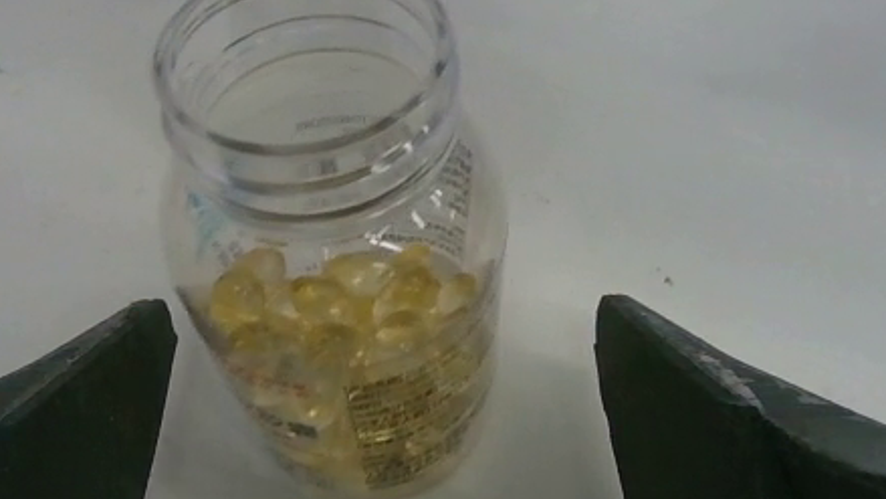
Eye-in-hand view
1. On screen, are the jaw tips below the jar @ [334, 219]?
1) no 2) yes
2)
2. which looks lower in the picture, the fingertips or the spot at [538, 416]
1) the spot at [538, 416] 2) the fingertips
1)
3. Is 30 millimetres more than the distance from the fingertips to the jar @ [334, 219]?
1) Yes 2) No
2)
